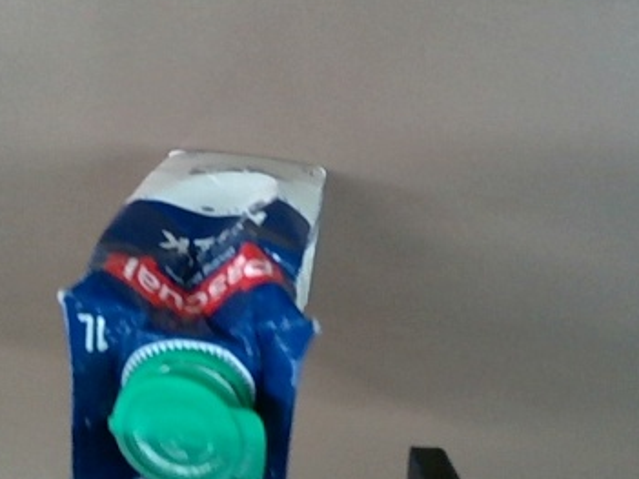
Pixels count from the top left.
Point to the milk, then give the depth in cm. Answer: (192,368), 15.2 centimetres
